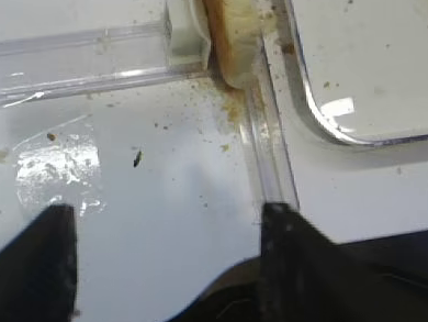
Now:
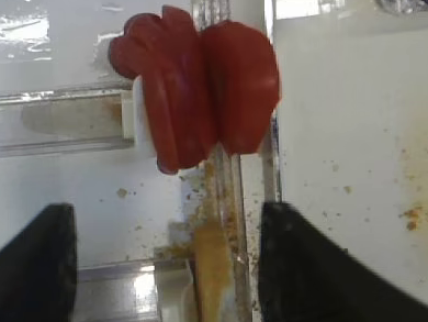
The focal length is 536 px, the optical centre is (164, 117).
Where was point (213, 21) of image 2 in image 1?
out of view
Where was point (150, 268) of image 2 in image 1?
[158, 31]
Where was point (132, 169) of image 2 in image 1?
out of view
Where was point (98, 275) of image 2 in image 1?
[106, 38]
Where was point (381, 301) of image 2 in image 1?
on the gripper
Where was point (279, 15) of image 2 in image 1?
out of view
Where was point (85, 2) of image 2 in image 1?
out of view
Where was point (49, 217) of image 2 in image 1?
on the gripper
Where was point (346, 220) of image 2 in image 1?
out of view
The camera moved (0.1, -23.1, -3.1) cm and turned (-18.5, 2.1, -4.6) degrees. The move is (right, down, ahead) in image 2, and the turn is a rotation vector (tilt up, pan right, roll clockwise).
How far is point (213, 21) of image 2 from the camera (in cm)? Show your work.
Match in image 1: out of view, so can't triangulate
Estimated depth ≈ 30.1 cm
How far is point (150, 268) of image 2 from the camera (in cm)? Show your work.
Match in image 1: (158, 31)
Lens distortion: small
With the camera's turn undone = (158, 31) rotated by (18.5, -2.1, 4.6) degrees = (152, -164)
Disparity in y = -164 − 268 = -432 px
Pixels from centre = -164 − 117 = -281 px
Depth = (focal length × move down − pixels from centre × move ahead) / disparity = (536 × (-23.1) − (-281) × (-3.1)) / (-432) = (-12381.6 − 871.1) / (-432) = -13252.7 / (-432) = 30.7 cm
